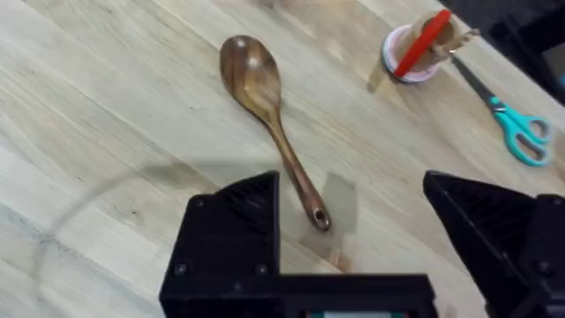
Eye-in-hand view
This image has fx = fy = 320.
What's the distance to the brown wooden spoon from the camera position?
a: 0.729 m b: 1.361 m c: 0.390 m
c: 0.390 m
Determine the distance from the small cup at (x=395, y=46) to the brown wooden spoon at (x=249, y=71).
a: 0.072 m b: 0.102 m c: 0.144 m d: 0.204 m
d: 0.204 m
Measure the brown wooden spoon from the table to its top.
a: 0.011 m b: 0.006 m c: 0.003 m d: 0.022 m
d: 0.022 m
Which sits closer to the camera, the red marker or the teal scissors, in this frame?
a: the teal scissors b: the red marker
b: the red marker
